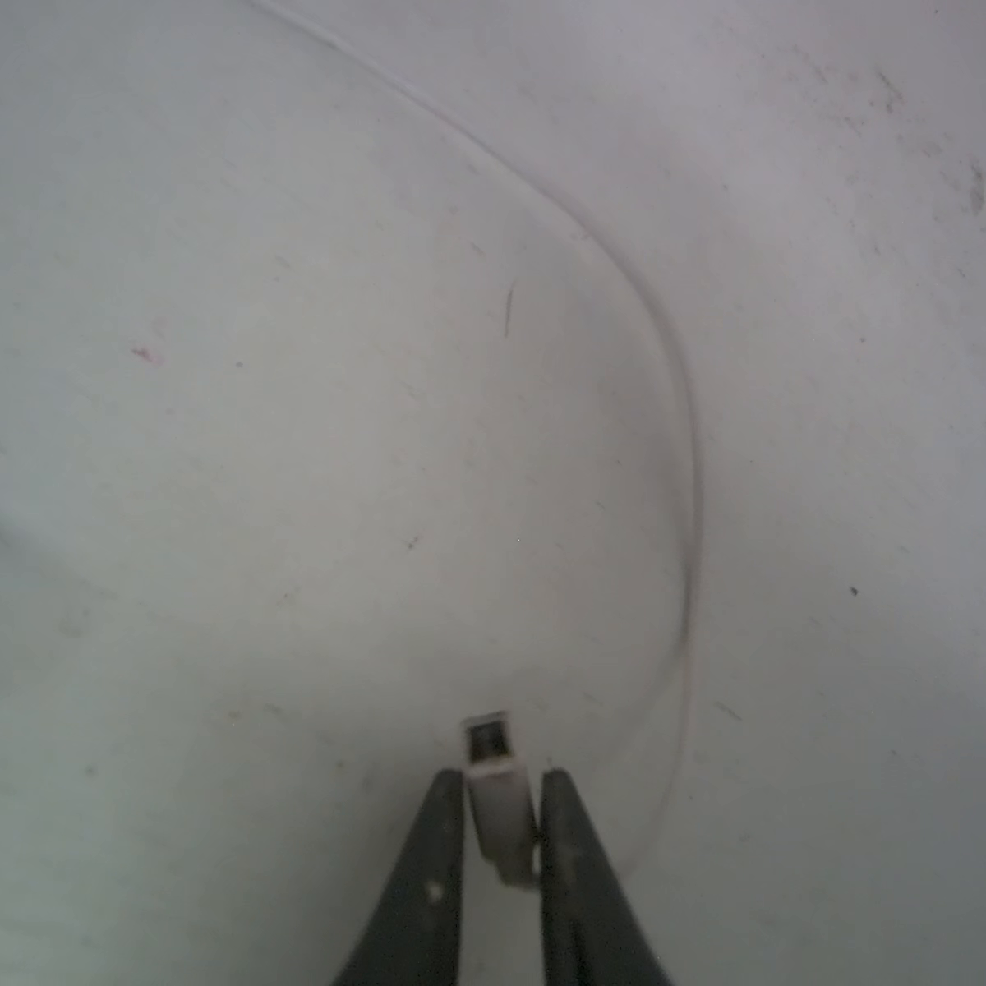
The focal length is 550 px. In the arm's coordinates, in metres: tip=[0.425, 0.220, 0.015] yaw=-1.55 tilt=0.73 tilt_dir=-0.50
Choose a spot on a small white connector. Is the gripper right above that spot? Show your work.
Small white connector: pixel (495, 750)
Going straight down, the gripper lands at: (487, 807)
Offset right in the picture: about 0.003 m
Offset up in the picture: about 0.008 m
Picture right, in the arm's axes = (cos(yaw), sin(yaw)) = (cos(-1.55), sin(-1.55)) = (0.021, -1.000)
Picture up, in the arm's axes = (-sin(yaw), cos(yaw)) = (1.000, 0.021)
Move = offset right * picture right + offset up * picture up = 0.003 * (0.021, -1.000) + 0.008 * (1.000, 0.021) = (0.008, -0.003) m
Target = tip + move = (0.425, 0.220) + (0.008, -0.003) = (0.433, 0.217) m
Distance to move = sqrt(0.008^2 + (-0.003)^2) = 0.009 m
Lined up (within 0.02 m)? 0.009 < 0.02, so yes
